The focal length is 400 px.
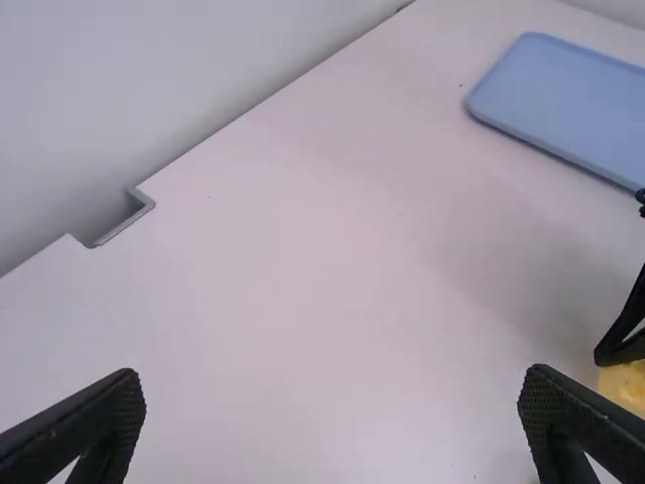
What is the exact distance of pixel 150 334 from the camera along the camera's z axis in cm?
27.7

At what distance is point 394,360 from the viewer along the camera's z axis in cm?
28.5

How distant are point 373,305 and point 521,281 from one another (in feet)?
0.442

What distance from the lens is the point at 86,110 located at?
0.988ft

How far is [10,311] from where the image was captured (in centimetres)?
27.7

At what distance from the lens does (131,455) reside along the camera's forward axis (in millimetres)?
90

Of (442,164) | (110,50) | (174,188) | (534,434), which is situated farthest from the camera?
(442,164)

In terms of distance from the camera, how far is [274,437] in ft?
0.810

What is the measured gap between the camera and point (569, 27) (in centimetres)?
64.9

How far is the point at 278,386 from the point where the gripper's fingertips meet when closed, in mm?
185

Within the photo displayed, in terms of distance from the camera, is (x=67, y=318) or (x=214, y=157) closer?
(x=67, y=318)

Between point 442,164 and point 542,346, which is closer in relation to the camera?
point 542,346

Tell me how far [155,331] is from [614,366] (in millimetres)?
316

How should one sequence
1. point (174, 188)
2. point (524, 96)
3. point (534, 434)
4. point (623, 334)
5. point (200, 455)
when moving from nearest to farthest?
point (534, 434)
point (200, 455)
point (623, 334)
point (174, 188)
point (524, 96)

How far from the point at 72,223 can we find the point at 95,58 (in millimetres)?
141

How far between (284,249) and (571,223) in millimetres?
283

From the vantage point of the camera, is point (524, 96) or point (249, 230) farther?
point (524, 96)

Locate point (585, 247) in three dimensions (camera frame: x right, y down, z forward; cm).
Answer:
(24.0, 0.2, 36.8)

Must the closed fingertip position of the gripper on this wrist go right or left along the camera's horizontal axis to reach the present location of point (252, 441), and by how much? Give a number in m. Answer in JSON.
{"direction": "left", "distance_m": 0.050}

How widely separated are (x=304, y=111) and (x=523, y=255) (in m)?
0.274

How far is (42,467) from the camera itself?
0.063m

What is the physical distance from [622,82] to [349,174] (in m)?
0.454

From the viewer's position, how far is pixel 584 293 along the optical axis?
33.7cm

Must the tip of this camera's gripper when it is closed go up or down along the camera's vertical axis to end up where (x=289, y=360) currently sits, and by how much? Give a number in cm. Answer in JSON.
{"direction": "down", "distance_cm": 4.6}

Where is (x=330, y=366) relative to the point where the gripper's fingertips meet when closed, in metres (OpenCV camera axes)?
(-0.001, 0.051, 0.182)

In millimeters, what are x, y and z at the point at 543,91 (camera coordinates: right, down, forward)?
(281, -205, 516)

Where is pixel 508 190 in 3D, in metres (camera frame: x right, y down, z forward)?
(0.182, -0.057, 0.402)
